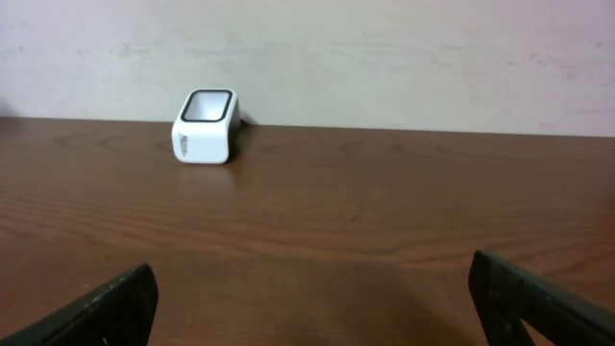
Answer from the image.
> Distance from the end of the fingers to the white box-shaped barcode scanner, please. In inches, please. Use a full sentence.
The separation between the fingertips and the white box-shaped barcode scanner measures 16.1 inches.
